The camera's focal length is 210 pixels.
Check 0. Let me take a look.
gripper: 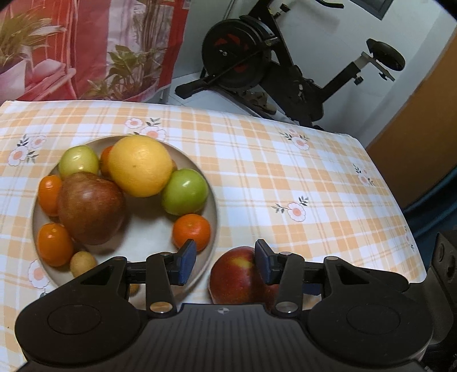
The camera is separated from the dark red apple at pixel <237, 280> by 15cm.
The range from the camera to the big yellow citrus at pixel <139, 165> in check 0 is 17cm.
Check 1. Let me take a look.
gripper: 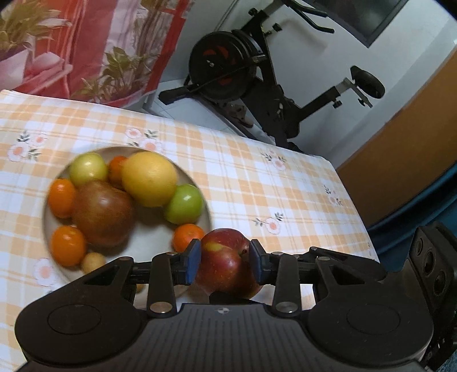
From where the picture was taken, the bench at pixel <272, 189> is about 39cm away.
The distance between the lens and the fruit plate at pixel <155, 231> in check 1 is 24cm.
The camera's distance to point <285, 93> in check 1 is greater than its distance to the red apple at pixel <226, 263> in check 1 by 114cm.
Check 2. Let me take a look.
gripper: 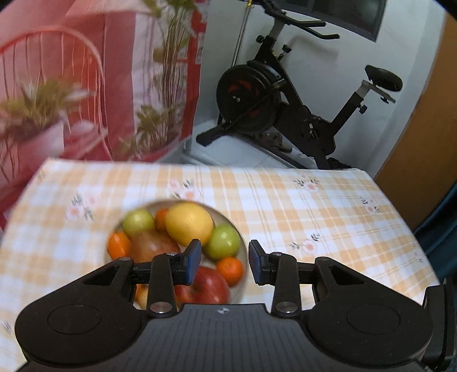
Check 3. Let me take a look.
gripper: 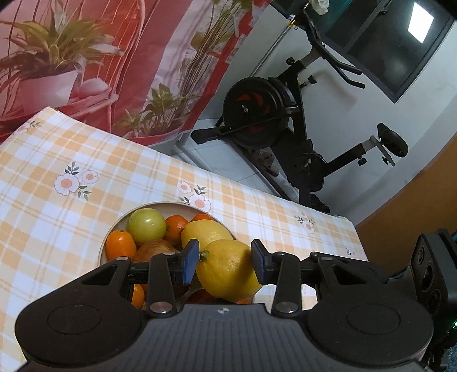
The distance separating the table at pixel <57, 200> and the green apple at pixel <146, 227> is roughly 14cm.
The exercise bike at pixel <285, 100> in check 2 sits 118cm from the camera.
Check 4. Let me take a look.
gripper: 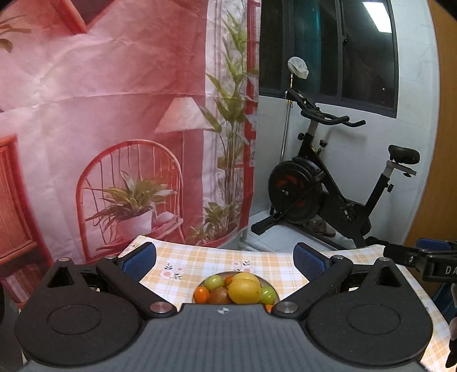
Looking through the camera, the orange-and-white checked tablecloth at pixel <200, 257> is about 60cm away.
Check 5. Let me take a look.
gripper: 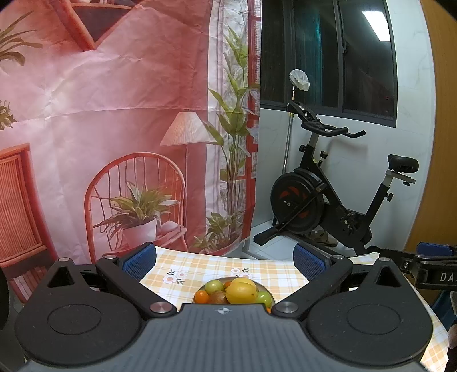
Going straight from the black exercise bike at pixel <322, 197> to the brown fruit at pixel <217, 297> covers 121cm.
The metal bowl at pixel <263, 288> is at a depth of 50cm.
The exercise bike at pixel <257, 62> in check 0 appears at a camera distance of 102cm.
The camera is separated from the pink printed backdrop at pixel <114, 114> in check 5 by 54cm.
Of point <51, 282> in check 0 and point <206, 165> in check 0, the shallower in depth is point <51, 282> in check 0.
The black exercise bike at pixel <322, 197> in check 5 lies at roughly 138cm from the camera.
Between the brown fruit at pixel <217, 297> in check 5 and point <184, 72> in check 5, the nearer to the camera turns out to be the brown fruit at pixel <217, 297> in check 5.
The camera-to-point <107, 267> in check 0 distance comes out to 8cm.
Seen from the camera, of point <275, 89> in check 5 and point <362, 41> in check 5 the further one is point <275, 89> in check 5.
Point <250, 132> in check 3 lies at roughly 134cm from the camera.
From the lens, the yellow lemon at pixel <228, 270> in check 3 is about 15cm away.
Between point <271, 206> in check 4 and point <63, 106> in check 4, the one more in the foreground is point <63, 106> in check 4.
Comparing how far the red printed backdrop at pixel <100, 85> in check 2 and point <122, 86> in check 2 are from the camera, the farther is point <122, 86> in check 2.
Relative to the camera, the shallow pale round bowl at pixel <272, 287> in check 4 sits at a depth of 46cm.
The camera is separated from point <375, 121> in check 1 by 101cm.
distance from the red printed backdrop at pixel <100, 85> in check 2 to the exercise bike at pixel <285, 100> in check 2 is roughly 105cm
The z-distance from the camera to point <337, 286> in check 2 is 7cm.
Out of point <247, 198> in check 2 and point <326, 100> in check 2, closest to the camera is point <247, 198> in check 2.
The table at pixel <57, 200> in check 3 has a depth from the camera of 22cm.
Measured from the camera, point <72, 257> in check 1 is 15cm away.
